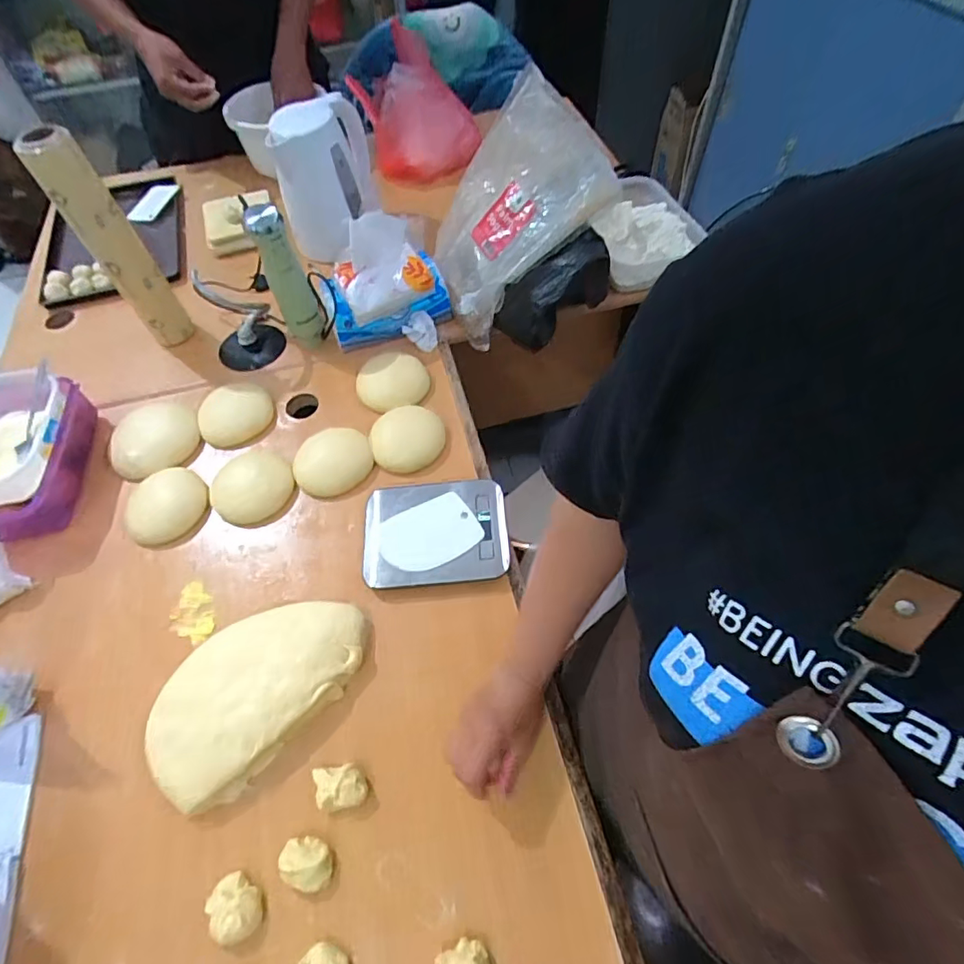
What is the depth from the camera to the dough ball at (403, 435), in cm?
72.9
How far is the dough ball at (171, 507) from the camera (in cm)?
69.1
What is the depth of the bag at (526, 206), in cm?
80.4
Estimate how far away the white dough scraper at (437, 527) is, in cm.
64.1
